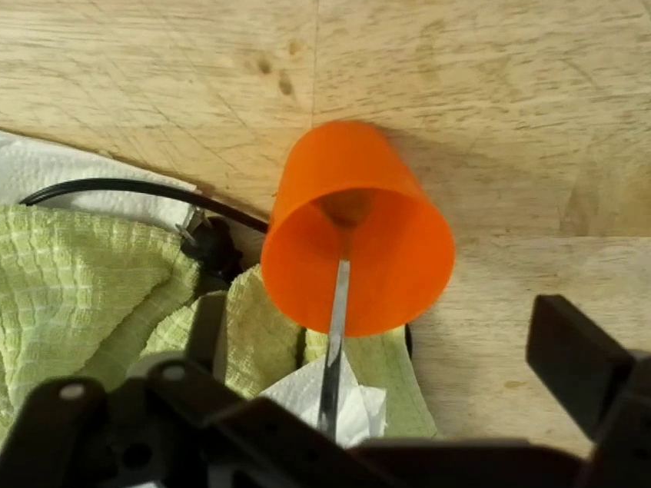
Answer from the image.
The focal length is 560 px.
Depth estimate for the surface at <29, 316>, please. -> 0.271 m
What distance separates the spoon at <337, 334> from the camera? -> 0.215 m
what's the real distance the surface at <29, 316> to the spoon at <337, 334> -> 0.162 m
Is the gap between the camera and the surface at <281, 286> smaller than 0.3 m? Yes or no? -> Yes
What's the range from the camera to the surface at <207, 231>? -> 0.287 m
